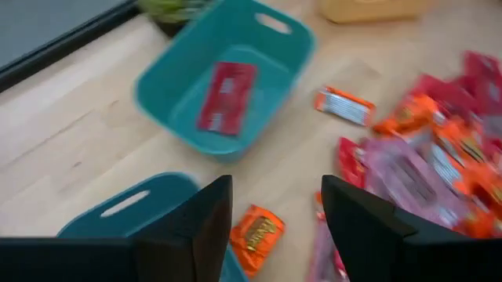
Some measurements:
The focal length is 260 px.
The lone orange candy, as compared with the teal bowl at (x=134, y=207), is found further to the right in the image.
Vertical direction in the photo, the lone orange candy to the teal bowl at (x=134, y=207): down.
